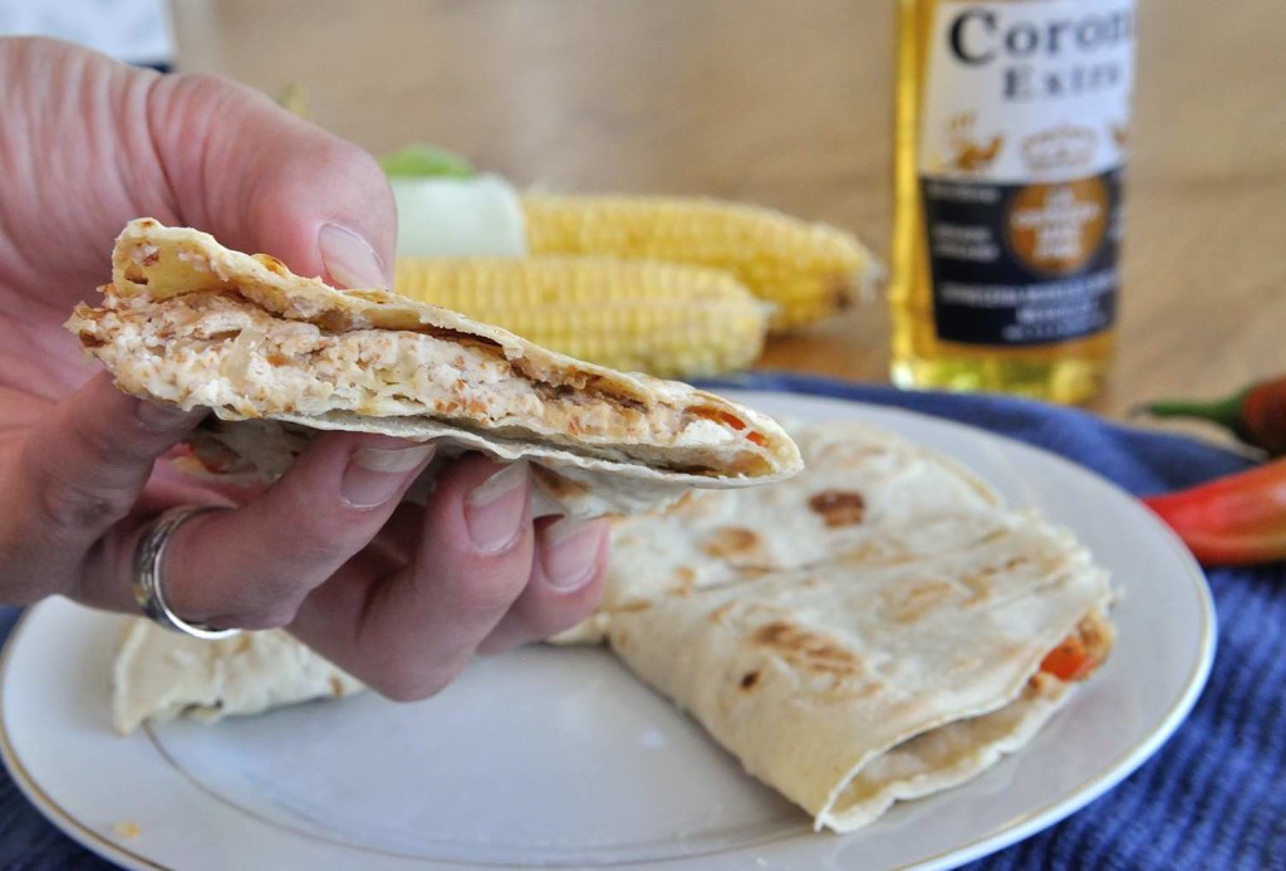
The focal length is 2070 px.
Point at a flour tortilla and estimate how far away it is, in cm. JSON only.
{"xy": [407, 378], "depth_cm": 29.4}
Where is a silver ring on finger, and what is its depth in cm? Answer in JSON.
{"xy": [156, 569], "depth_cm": 35.7}
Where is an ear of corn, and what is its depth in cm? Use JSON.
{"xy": [600, 309], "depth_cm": 58.5}
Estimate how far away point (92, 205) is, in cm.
39.5
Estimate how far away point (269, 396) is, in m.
0.289
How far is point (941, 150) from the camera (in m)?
0.561
